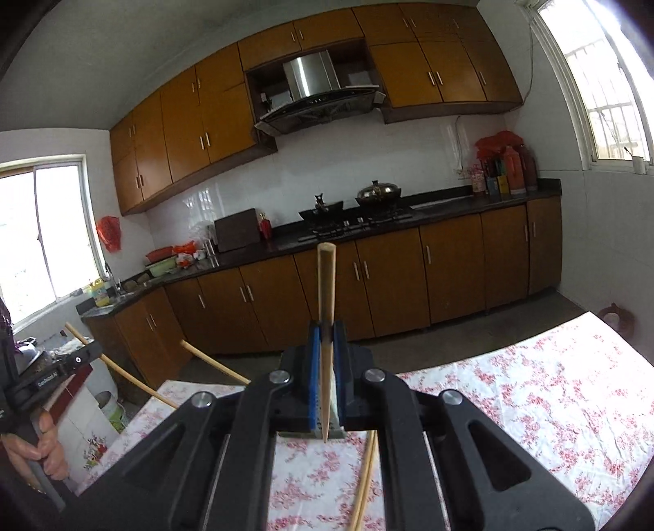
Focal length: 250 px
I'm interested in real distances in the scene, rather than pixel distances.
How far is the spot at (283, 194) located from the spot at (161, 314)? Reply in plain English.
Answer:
About 1.39 m.
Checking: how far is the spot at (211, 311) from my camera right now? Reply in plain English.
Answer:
1.72 m.
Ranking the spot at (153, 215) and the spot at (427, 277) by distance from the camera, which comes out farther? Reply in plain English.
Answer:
It's the spot at (153, 215).
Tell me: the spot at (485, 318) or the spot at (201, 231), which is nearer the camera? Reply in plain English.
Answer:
The spot at (485, 318) is in front.
